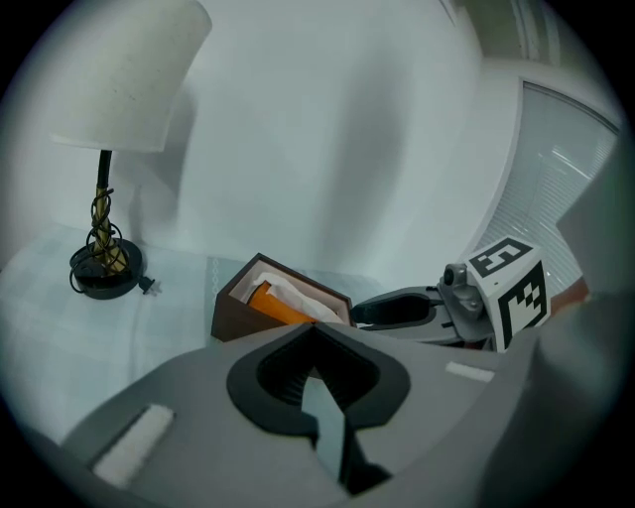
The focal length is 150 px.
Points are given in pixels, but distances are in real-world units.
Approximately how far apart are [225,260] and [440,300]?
41.2 centimetres

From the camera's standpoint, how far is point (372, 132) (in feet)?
1.053

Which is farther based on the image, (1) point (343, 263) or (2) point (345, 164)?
(1) point (343, 263)

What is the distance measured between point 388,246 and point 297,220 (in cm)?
50.8

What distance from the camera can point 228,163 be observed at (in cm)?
23.4

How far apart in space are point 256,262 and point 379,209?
456 mm

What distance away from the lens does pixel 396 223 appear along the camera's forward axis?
2.009 feet

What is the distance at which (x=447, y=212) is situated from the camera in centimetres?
54.5

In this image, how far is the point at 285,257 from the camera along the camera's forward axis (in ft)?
1.414

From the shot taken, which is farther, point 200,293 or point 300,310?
point 200,293

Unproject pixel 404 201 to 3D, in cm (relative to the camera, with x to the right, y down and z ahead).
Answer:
(36.4, -21.4, 55.2)

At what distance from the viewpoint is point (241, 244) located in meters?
0.343

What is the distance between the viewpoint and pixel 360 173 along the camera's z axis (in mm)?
384

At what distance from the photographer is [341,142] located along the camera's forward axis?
30.8 cm

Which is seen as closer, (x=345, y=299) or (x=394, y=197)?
(x=345, y=299)

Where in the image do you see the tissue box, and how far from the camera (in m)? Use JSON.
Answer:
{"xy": [235, 320], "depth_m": 0.165}

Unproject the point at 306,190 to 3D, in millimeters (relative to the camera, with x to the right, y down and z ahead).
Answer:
(-25, -153, 343)

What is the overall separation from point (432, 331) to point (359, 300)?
417mm
